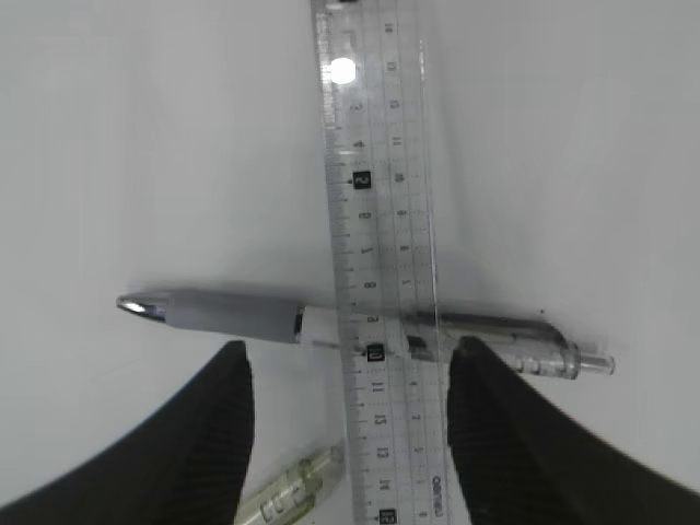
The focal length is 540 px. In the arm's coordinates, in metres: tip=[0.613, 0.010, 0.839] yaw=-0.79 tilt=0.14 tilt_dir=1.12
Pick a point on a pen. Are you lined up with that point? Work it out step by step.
Pen: at (327, 325)
Where the gripper would land: (350, 290)
Error right in the image ≈ -0.007 m
Error up in the image ≈ -0.011 m
Image right, in the arm's axes = (cos(yaw), sin(yaw)) = (cos(-0.79), sin(-0.79)) = (0.704, -0.710)
Image up, in the arm's axes = (-sin(yaw), cos(yaw)) = (0.710, 0.704)
Move = error right × image right + error up × image up = -0.007 × (0.704, -0.710) + (-0.011) × (0.710, 0.704) = (-0.013, -0.003) m
Target = tip + move = (0.613, 0.010) + (-0.013, -0.003) = (0.600, 0.007) m
Distance to move = √((-0.013)² + (-0.003)²) = 0.013 m
Lined up (within 0.02 m)? 0.013 < 0.02, so yes
